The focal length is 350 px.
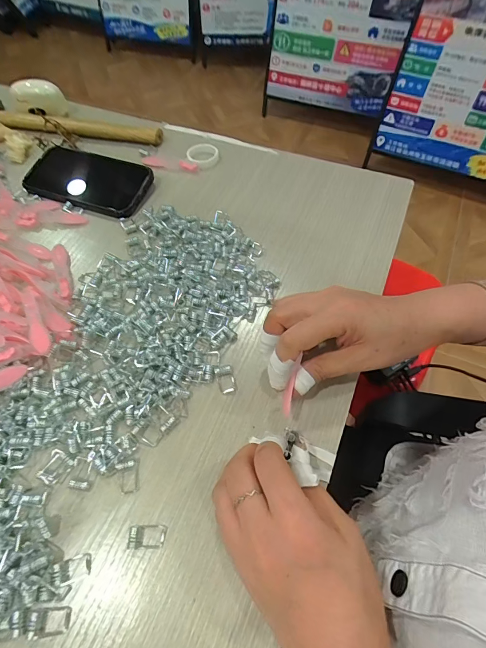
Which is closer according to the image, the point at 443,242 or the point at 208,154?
the point at 208,154

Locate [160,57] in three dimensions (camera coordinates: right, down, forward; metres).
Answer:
(-0.535, -1.720, 2.239)

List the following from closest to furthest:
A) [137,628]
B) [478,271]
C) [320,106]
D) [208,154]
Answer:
[137,628] → [208,154] → [478,271] → [320,106]

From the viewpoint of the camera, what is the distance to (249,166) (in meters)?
0.427

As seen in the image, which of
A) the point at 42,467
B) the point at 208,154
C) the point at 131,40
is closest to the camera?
the point at 42,467

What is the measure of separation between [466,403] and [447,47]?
1536 mm

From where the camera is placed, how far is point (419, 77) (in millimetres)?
1365

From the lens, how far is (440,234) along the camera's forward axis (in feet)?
4.597

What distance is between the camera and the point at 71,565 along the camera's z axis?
0.230 meters

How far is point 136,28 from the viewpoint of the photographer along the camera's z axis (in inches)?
84.36

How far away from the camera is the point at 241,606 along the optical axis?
217mm

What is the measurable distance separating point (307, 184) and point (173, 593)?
1.328ft

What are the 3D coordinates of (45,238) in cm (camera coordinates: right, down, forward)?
(-21.8, -9.5, 38.3)

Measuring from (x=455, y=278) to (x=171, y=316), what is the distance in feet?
4.320

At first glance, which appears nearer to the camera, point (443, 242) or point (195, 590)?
point (195, 590)

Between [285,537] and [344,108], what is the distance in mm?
1983

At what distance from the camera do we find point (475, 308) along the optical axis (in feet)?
0.847

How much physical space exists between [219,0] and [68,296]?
2.210m

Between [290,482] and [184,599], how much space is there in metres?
0.110

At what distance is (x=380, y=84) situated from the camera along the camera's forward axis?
1595mm

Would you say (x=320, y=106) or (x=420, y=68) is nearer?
(x=420, y=68)

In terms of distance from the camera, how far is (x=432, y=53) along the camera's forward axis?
4.323 feet

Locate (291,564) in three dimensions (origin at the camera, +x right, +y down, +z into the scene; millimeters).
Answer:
(24, 121, 174)
